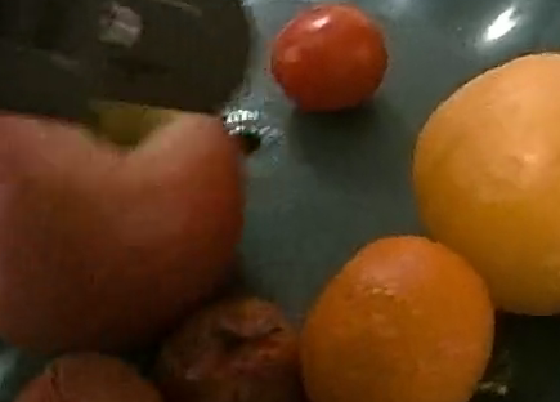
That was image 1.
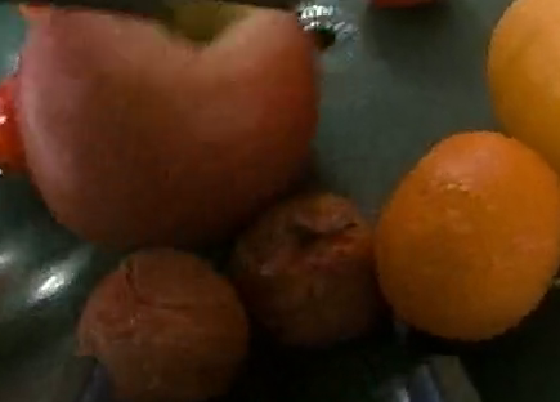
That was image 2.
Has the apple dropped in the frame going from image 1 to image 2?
No.

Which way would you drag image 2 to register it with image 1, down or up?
Down.

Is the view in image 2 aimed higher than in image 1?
No.

